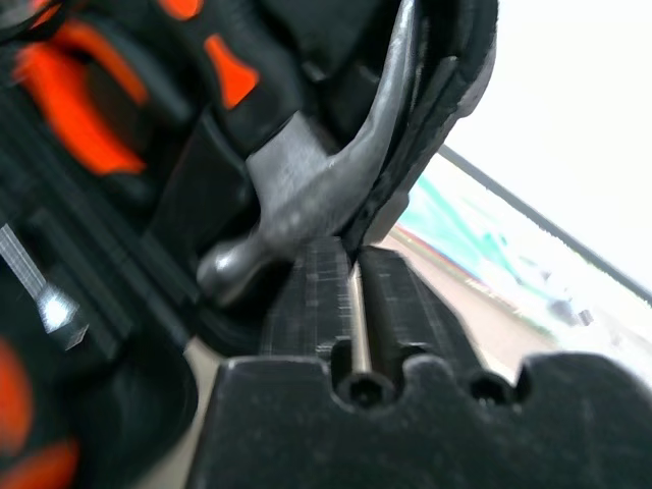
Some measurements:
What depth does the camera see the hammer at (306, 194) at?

approximately 5.0 inches

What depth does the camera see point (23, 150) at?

approximately 6.3 inches

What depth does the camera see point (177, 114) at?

approximately 5.9 inches

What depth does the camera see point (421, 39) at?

approximately 4.3 inches

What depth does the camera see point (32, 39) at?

approximately 6.6 inches

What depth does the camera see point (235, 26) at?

approximately 5.5 inches

